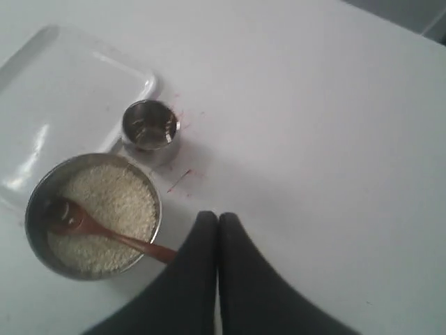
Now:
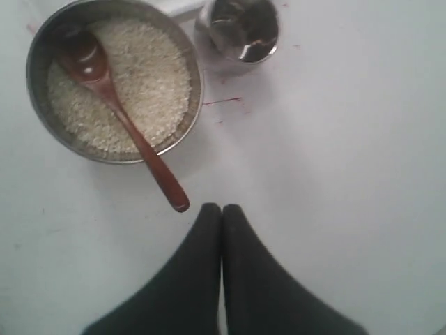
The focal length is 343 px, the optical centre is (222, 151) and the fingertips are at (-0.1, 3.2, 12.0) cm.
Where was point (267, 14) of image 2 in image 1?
[158, 107]
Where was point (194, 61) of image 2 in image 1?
[137, 168]
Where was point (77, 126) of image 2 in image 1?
[88, 264]
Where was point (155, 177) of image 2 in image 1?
[155, 258]
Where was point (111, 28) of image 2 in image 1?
[71, 186]
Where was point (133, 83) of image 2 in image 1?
[108, 210]
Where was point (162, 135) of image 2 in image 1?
[148, 230]
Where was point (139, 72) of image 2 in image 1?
[107, 200]
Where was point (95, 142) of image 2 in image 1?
[106, 266]
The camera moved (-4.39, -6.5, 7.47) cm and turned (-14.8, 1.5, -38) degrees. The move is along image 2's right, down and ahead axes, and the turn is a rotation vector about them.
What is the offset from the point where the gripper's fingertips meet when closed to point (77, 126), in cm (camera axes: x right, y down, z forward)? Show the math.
In image 1: (88, 264)
Lens distortion: small
With the camera's turn undone = (88, 264) rotated by (14.8, -1.5, 38) degrees = (67, 71)
Shift in y = 71 - 126 = -55 px
Pixels from centre = 71 - 151 = -80 px
Depth = (focal length * move down - pixels from centre * move ahead) / shift = (343 * (-6.5) - (-80) * 7.47) / (-55) = (-2229.5 - (-597.6)) / (-55) = -1631.9 / (-55) = 29.7 cm
Right of the camera = (x - centre x) * depth / focal length = (77 - 222) * 29.7 / 343 = -12.6 cm
Down from the camera = (y - centre y) * depth / focal length = (126 - 151) * 29.7 / 343 = -2.2 cm
Offset = (right, down, depth) - fingertips = (-12.6, -2.2, 29.7) - (-0.1, 3.2, 12.0) = (-12.5, -5.4, 17.7) cm
Between the fingers? no
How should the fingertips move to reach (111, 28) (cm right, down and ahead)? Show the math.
In image 1: (71, 186)
Lens distortion: small
With the camera's turn undone = (71, 186) rotated by (14.8, -1.5, 38) degrees = (94, -7)
Shift in y = -7 - 28 = -35 px
Pixels from centre = -7 - 151 = -158 px
Depth = (focal length * move down - pixels from centre * move ahead) / shift = (343 * (-6.5) - (-158) * 7.47) / (-35) = (-2229.5 - (-1180.26)) / (-35) = -1049.24 / (-35) = 30.0 cm
Right of the camera = (x - centre x) * depth / focal length = (111 - 222) * 30.0 / 343 = -9.7 cm
Down from the camera = (y - centre y) * depth / focal length = (28 - 151) * 30.0 / 343 = -10.8 cm
Offset = (right, down, depth) - fingertips = (-9.7, -10.8, 30.0) - (-0.1, 3.2, 12.0) = (-9.6, -14.0, 18.0) cm
Between the fingers? no
